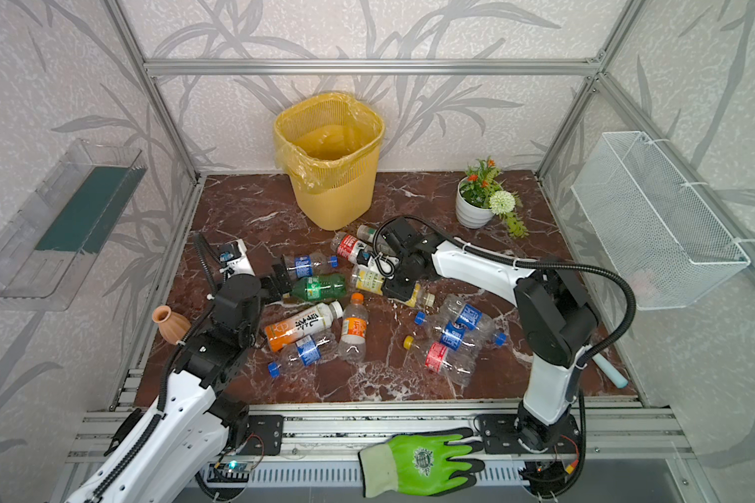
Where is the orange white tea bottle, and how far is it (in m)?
(279, 333), 0.834 m
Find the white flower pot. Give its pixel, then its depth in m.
(473, 216), 1.024 m
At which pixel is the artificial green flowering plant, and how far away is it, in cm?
(481, 186), 99.1 cm
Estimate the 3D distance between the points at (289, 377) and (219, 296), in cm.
37.2
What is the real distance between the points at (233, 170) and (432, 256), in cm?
84.7
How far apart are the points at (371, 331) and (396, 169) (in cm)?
56.9
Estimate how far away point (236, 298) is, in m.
0.556
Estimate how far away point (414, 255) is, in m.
0.696
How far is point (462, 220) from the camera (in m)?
1.067
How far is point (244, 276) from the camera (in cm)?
59.7
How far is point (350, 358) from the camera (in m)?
0.822
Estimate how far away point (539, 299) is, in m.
0.489
